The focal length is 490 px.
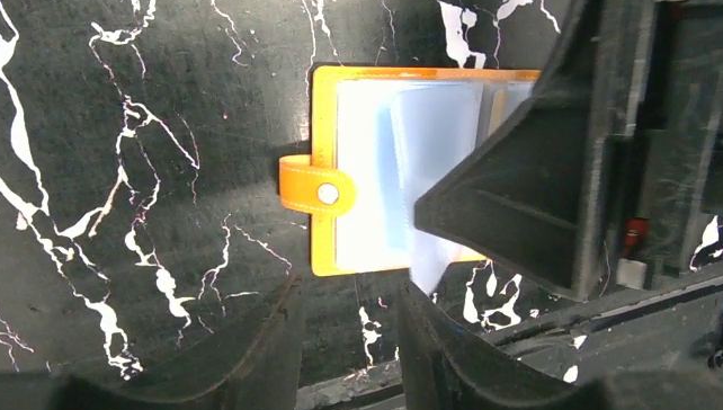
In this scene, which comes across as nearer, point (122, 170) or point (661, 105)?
point (661, 105)

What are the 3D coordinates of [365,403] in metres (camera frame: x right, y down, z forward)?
(0.002, 0.127, 0.303)

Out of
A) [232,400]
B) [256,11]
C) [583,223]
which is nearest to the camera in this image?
[232,400]

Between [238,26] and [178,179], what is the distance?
7.2 centimetres

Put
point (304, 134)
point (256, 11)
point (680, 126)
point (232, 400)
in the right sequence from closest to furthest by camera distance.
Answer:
point (232, 400), point (680, 126), point (256, 11), point (304, 134)

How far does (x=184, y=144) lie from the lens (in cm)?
21.7

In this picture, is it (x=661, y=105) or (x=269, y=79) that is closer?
(x=661, y=105)

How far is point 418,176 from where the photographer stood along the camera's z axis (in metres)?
0.241

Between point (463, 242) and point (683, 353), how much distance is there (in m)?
0.292

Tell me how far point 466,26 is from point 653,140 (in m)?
0.124

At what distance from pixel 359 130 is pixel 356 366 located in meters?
0.144

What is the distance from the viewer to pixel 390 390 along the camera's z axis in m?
0.306

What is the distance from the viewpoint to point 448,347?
0.090 m

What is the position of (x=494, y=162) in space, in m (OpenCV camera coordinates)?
(0.048, -0.015, 0.178)

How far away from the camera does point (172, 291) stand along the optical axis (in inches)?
9.43

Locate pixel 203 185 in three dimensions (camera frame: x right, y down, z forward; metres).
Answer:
(-0.073, -0.009, 0.225)

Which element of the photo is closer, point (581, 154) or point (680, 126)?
point (680, 126)

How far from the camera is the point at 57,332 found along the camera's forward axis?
231 mm

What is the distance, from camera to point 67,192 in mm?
210

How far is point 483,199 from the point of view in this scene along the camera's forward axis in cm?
18.4

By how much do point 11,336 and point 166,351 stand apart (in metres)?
0.071

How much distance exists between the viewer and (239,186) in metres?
0.230

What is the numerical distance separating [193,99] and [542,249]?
155mm
